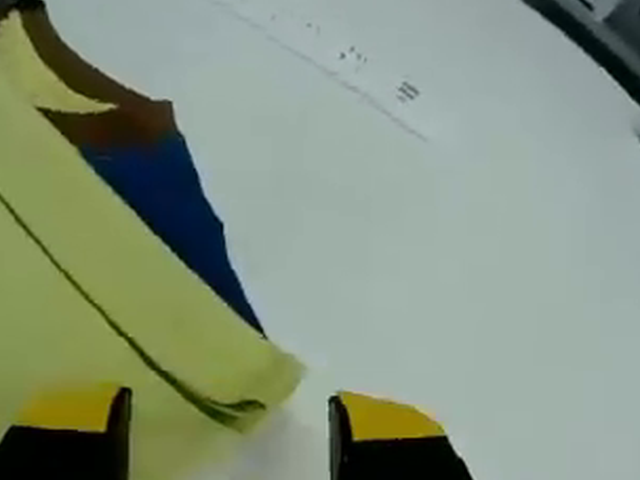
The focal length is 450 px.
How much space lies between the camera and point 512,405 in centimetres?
18.7

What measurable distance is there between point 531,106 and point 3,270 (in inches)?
16.77

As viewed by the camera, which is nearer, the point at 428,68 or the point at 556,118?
the point at 428,68

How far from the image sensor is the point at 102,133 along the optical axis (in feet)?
0.553

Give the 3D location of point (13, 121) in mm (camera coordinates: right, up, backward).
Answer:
(-130, 50, -152)

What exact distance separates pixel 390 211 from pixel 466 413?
0.337ft

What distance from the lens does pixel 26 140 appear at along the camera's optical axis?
15.1 centimetres

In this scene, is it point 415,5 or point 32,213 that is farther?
point 415,5

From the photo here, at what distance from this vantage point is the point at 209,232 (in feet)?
0.545

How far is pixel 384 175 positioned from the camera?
0.759ft

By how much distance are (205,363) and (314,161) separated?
11.7 centimetres

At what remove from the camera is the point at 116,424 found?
0.276 feet

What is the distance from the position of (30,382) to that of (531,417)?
0.211 m

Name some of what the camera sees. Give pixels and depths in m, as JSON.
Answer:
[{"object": "table", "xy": [470, 253], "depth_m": 0.227}]

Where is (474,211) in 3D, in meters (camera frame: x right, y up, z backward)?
(0.091, 0.014, -0.248)

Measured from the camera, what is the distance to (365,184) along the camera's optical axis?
0.222 m

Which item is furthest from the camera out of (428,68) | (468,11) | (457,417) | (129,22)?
(468,11)

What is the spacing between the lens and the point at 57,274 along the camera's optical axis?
132mm
